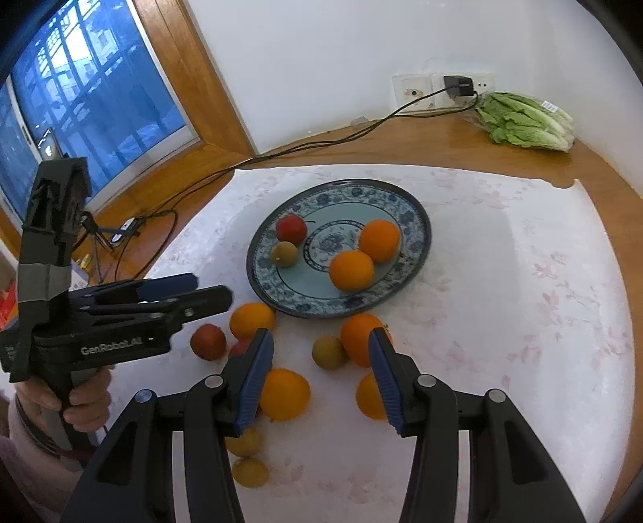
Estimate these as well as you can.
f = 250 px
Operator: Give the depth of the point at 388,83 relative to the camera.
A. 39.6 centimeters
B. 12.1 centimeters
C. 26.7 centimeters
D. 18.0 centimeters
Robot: A.
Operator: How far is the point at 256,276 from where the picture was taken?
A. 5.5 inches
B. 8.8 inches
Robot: B.
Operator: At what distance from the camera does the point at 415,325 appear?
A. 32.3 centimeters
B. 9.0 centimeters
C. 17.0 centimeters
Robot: C.
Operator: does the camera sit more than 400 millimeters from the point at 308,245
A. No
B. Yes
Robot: A.
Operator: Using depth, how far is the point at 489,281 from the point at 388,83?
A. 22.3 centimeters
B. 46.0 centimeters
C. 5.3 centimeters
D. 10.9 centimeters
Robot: B.
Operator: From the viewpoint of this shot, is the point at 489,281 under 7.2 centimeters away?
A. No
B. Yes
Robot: A.
